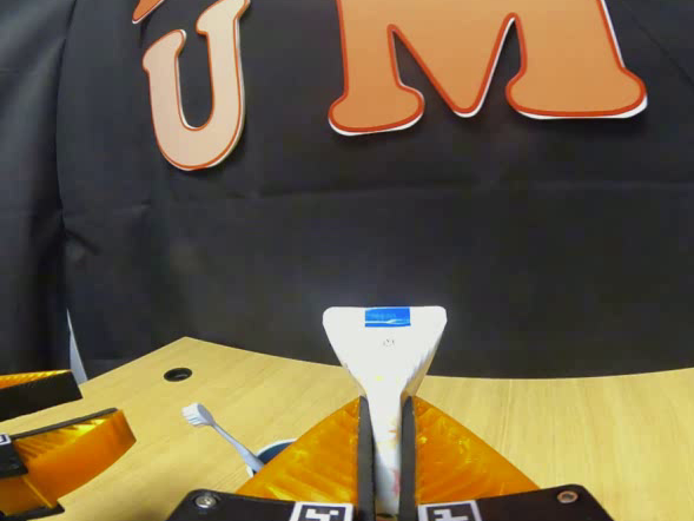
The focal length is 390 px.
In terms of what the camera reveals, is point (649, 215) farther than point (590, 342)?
No

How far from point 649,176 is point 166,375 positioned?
773 mm

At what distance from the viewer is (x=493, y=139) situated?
35.5cm

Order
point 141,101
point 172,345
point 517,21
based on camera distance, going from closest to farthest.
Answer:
point 517,21
point 141,101
point 172,345

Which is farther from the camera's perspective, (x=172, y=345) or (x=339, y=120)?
(x=172, y=345)

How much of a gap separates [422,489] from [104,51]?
96.8 centimetres

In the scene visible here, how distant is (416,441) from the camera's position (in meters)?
0.108

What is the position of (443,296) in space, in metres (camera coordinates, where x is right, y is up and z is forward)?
(0.121, -0.052, 0.462)

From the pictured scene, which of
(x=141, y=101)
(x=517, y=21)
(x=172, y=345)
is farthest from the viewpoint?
(x=172, y=345)

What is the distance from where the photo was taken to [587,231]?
1.141 feet

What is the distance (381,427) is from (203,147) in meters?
0.568

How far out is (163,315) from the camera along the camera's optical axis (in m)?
0.757

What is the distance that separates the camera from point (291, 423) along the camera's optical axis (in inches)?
17.56

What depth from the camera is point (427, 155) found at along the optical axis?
1.298 ft

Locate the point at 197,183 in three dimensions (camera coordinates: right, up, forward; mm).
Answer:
(-253, 142, 586)

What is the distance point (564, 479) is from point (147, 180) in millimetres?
829

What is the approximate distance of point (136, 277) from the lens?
28.30 inches

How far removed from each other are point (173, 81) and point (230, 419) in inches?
24.35

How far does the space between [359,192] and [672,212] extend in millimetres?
372

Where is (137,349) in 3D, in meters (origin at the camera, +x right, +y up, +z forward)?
(-0.486, -0.237, 0.753)

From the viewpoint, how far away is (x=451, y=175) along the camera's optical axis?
39.3 centimetres

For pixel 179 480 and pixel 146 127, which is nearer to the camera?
pixel 179 480

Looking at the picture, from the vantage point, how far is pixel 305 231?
0.516 m
